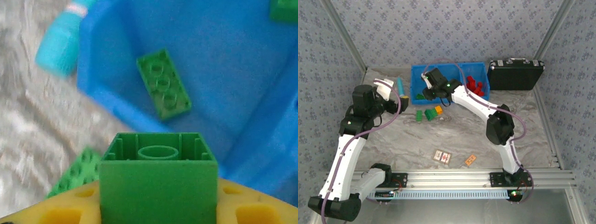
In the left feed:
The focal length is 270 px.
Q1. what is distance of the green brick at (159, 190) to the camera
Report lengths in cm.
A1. It's about 7.3 centimetres away.

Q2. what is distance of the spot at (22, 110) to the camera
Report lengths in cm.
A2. It's about 29.1 centimetres away.

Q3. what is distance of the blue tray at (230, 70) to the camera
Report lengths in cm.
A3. It's about 27.3 centimetres away.

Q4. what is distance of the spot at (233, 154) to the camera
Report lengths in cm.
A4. It's about 23.2 centimetres away.

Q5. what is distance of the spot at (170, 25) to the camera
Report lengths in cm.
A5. It's about 28.9 centimetres away.

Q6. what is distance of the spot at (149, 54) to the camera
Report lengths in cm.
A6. It's about 26.1 centimetres away.

